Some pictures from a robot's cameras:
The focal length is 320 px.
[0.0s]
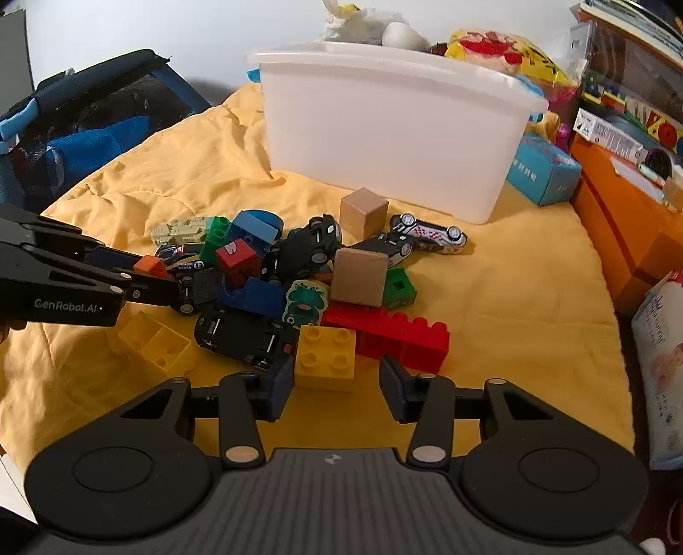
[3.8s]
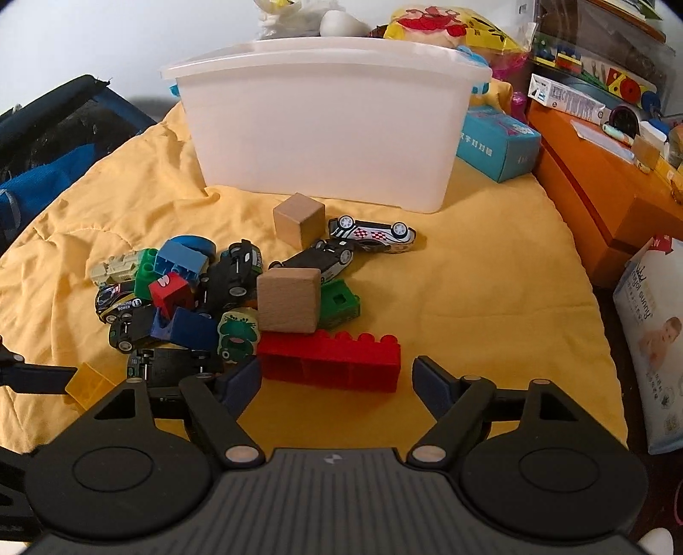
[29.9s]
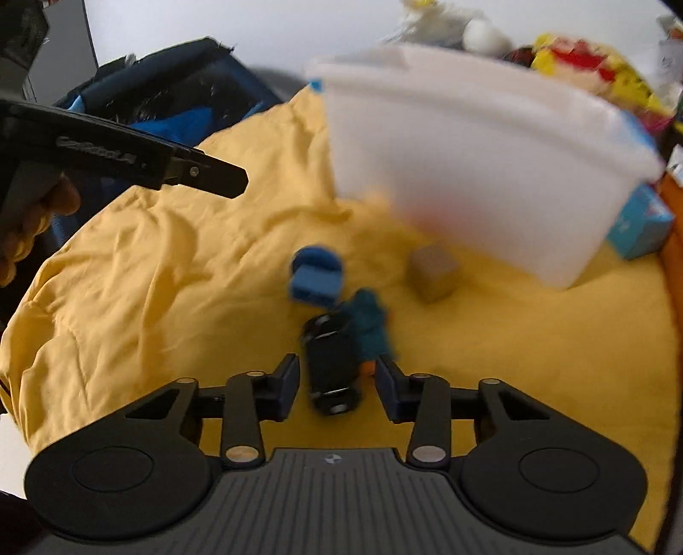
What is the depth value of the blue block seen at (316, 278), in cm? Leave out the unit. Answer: 20.8
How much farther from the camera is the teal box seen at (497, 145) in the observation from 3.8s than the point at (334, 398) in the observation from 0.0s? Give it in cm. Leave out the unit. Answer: 14.1
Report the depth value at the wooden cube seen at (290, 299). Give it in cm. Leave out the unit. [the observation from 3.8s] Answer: 15.8
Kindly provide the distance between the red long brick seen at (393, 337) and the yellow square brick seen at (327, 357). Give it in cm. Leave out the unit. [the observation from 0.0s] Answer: 3.8
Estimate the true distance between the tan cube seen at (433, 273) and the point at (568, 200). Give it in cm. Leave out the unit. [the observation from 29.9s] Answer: 11.1
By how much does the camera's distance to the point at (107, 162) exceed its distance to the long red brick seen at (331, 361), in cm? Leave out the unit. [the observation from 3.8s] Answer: 20.1
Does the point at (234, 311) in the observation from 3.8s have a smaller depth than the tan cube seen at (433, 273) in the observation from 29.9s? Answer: yep
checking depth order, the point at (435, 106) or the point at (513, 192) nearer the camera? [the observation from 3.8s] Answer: point at (435, 106)
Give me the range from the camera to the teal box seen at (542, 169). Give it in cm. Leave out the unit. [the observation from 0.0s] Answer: 31.6
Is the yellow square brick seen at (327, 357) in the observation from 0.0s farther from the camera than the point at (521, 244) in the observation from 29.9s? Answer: nope
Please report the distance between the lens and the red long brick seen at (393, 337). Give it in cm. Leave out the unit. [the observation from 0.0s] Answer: 17.2
